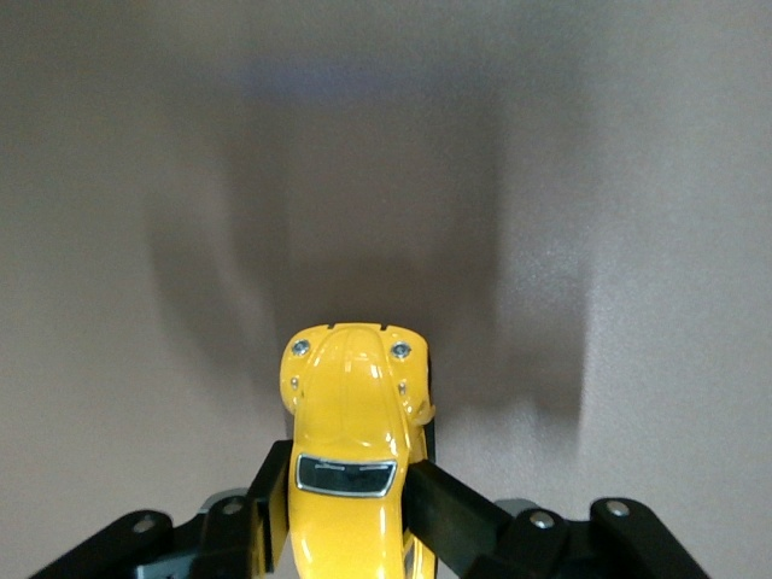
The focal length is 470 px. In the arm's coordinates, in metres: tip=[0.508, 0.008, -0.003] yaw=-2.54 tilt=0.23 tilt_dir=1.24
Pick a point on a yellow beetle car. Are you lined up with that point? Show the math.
Yellow beetle car: pixel (350, 417)
Going straight down, the gripper lands at: (358, 461)
Gap right in the picture: about 0.004 m
Gap up in the picture: about 0.032 m
Picture right, in the arm's axes = (cos(yaw), sin(yaw)) = (cos(-2.54), sin(-2.54)) = (-0.824, -0.566)
Picture up, in the arm's axes = (-sin(yaw), cos(yaw)) = (0.566, -0.824)
Move = gap right * picture right + gap up * picture up = 0.004 * (-0.824, -0.566) + 0.032 * (0.566, -0.824) = (0.015, -0.029) m
Target = tip + move = (0.508, 0.008) + (0.015, -0.029) = (0.523, -0.021) m
Length of the move = sqrt(0.015^2 + (-0.029)^2) = 0.033 m
Lined up (within 0.02 m)? 0.033 >= 0.02, so no
